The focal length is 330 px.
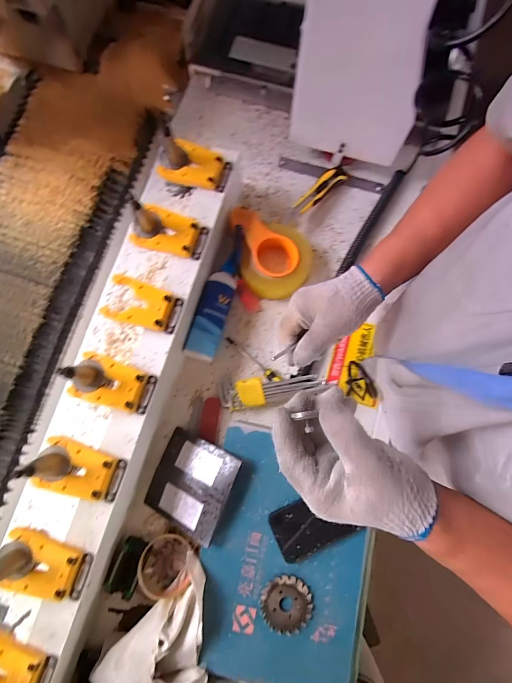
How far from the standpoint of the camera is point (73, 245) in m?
0.80

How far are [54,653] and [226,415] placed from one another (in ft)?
1.23

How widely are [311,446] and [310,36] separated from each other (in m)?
0.56

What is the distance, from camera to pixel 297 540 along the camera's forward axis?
19.59 inches

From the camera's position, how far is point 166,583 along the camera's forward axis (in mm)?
531

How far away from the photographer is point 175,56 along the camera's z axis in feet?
2.96

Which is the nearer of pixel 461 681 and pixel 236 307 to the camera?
pixel 236 307

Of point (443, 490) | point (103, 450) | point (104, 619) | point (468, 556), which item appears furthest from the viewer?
point (104, 619)

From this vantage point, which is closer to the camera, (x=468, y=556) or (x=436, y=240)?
(x=468, y=556)

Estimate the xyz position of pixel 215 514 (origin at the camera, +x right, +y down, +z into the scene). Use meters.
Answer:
(-0.062, 0.263, 0.501)

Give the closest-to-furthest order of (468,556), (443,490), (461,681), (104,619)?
(468,556), (443,490), (104,619), (461,681)

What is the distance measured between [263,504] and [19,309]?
706 mm

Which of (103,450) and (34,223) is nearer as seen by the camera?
(103,450)

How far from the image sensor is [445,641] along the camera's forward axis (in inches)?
45.78

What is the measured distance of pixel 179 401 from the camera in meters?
0.58

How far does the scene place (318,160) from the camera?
2.223ft

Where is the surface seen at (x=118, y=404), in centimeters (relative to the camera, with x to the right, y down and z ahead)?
(-19.4, 9.0, 46.6)

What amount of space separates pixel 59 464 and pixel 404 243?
51.9 cm

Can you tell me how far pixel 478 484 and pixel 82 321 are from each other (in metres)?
0.86

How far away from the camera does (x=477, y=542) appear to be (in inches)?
10.82

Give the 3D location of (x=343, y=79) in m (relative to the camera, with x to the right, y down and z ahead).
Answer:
(0.138, -0.413, 0.517)

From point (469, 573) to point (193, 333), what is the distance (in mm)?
451

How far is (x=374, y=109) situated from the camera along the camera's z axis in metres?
0.56
